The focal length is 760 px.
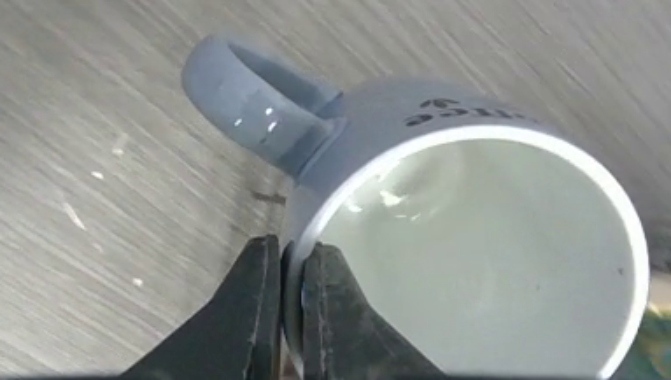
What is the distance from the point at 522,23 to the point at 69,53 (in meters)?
0.264

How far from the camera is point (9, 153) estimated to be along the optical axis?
0.325 m

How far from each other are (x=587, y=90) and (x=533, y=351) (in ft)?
1.168

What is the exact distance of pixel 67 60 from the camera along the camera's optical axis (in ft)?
1.087

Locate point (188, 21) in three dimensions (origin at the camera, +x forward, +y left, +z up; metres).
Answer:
(0.355, 0.071, 0.080)

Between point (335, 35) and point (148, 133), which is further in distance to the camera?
point (335, 35)

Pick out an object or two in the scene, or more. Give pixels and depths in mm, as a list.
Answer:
- small grey-blue mug [470,249]: 183 mm

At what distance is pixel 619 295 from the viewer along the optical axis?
15.0 cm

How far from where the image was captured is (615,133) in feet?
1.656

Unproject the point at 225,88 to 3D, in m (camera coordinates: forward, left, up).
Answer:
(0.152, 0.023, 0.021)

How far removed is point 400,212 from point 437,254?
1.4 cm

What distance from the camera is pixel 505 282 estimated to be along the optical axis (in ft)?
0.577

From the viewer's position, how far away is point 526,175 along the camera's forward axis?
0.541ft

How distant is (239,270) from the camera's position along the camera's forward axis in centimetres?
12.5

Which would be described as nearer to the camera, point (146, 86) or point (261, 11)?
point (146, 86)

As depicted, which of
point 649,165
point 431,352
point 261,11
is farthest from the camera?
point 649,165

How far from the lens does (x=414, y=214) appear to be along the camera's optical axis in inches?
7.54

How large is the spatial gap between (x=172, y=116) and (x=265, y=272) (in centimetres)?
25.0
